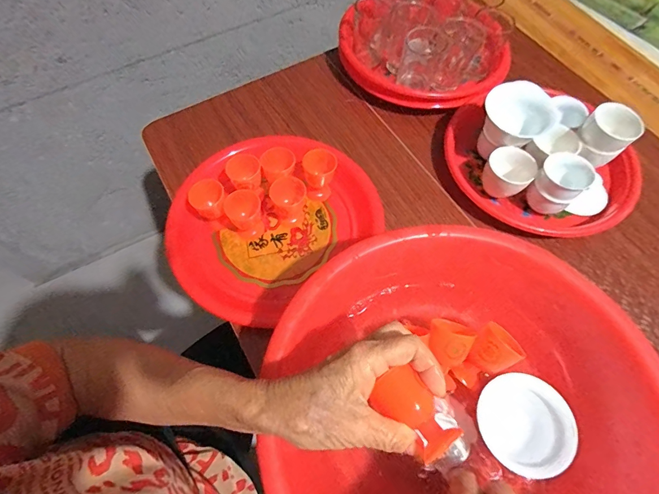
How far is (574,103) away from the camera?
519 millimetres

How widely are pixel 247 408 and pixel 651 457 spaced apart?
12.06 inches

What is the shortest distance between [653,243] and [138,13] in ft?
2.726

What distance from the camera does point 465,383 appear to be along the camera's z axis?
36.2 centimetres

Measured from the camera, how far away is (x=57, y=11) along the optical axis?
21.55 inches

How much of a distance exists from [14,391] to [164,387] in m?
0.094

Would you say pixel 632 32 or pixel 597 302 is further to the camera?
pixel 632 32

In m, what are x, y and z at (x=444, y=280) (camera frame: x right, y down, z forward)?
(0.121, 0.037, 0.399)

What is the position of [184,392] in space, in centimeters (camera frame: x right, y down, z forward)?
(-10.4, 10.4, 25.7)

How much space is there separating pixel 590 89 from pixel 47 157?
3.293ft

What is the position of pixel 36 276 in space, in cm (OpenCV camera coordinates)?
(-80.8, 8.3, 97.4)

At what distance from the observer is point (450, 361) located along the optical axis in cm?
34.9

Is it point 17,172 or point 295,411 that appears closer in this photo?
point 295,411

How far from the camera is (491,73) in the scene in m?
0.564

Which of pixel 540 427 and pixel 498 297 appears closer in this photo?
pixel 540 427

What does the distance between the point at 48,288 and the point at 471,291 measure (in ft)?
3.717

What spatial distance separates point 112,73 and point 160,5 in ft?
0.483

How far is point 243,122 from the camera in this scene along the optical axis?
560mm

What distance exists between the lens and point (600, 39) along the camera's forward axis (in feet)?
2.339

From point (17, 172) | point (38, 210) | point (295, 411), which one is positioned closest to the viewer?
point (295, 411)

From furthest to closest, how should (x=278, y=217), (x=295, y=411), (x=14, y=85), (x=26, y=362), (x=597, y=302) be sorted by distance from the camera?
(x=14, y=85) → (x=278, y=217) → (x=597, y=302) → (x=26, y=362) → (x=295, y=411)

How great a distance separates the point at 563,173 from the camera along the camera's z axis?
0.476 meters

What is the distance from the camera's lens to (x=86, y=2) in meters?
0.564
